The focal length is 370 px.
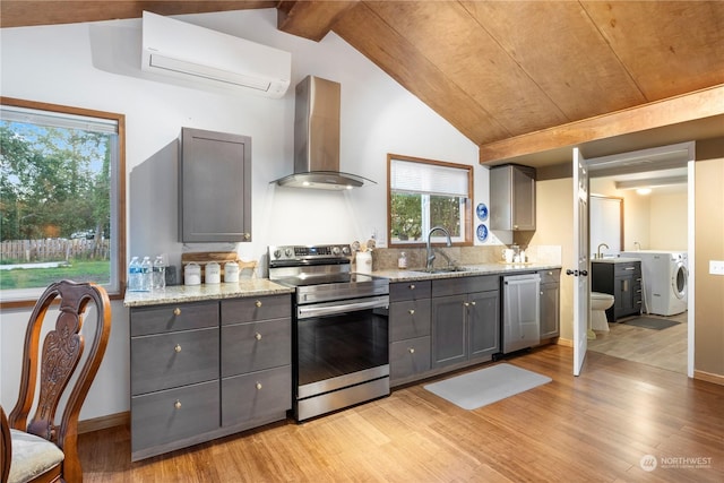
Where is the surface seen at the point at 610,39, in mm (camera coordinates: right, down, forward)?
(1732, -1413, 2578)

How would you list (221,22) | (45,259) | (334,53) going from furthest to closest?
(334,53) → (221,22) → (45,259)

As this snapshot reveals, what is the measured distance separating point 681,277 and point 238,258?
6702 mm

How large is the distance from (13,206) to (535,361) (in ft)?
14.5

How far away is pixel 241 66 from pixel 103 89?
92cm

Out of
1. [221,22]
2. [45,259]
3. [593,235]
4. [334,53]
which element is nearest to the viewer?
[45,259]

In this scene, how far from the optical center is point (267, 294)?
2.40 m

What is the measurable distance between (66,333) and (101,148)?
1.63 m

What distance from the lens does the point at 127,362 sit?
2535 mm

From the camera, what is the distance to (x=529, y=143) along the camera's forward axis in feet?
12.6

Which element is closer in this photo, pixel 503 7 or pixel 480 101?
pixel 503 7

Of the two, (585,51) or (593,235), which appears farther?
(593,235)

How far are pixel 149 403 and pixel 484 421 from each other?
210 centimetres

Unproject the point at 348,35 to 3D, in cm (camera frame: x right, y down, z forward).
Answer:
(-12, -191, 344)

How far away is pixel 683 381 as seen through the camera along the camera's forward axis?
10.5 feet

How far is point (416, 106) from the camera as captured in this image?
3.93 meters

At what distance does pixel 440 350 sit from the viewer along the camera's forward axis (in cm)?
328

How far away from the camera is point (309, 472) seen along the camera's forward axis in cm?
200

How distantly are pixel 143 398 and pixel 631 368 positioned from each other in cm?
406

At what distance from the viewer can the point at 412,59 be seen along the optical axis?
343 cm

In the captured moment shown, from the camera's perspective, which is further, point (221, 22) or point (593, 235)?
point (593, 235)

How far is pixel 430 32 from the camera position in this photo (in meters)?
3.03

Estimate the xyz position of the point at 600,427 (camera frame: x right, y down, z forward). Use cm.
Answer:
(157, 122, 243)
